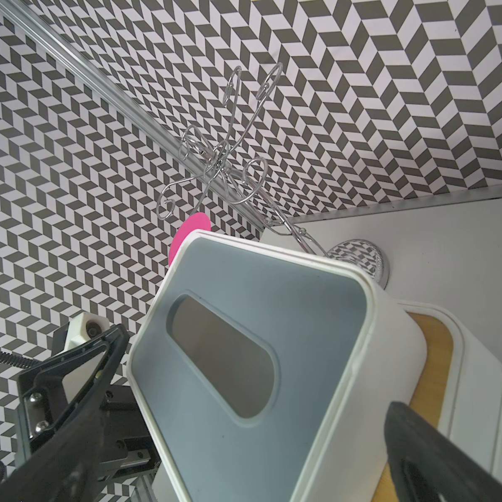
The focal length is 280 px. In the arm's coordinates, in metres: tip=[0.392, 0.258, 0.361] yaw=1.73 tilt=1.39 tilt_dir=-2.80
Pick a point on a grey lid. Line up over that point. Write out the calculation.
Grey lid: pixel (295, 307)
Where the gripper would land: (284, 443)
Offset right in the picture ≈ 0.021 m
Offset up in the picture ≈ 0.045 m
Picture right, in the arm's axes = (cos(yaw), sin(yaw)) = (cos(1.73), sin(1.73)) = (-0.159, 0.987)
Picture up, in the arm's axes = (-sin(yaw), cos(yaw)) = (-0.987, -0.159)
Move = offset right * picture right + offset up * picture up = 0.021 * (-0.159, 0.987) + 0.045 * (-0.987, -0.159) = (-0.048, 0.014) m
Target = tip + move = (0.392, 0.258) + (-0.048, 0.014) = (0.344, 0.272) m
Length of the move = sqrt((-0.048)^2 + 0.014^2) = 0.050 m
Lined up already (within 0.02 m)? 0.050 >= 0.02, so no
